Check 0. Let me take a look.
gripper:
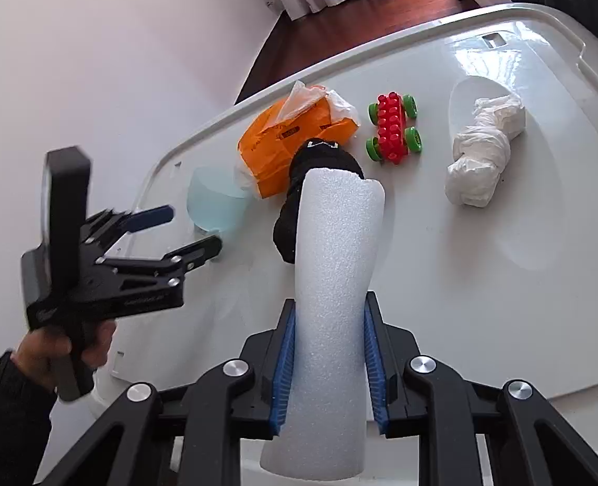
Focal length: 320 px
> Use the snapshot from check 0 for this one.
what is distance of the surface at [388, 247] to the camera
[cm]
20.0 cm
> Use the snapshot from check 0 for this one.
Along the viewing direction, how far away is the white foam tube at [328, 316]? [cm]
11.4 cm
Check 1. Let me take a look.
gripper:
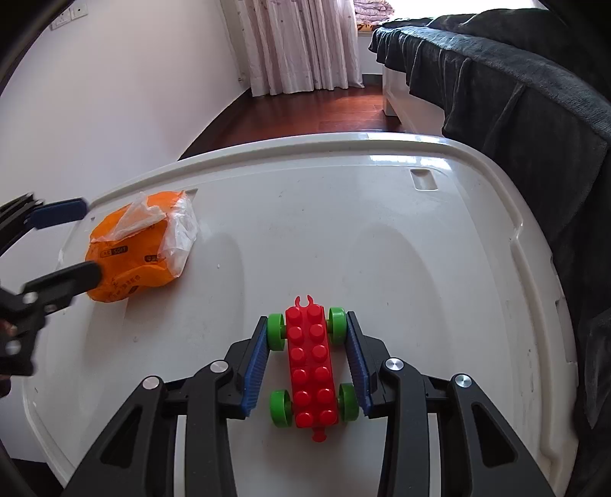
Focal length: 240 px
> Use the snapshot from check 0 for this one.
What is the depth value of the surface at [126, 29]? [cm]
73.0 cm
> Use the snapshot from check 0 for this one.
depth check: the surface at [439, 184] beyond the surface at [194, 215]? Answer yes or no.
no
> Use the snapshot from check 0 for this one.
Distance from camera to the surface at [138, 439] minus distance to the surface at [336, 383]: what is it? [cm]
-5.2 cm
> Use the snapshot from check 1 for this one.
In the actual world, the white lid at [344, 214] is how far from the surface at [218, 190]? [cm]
12.5 cm
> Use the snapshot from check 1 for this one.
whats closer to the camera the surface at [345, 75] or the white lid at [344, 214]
the white lid at [344, 214]
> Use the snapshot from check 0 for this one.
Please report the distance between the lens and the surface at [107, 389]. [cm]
30.7 cm
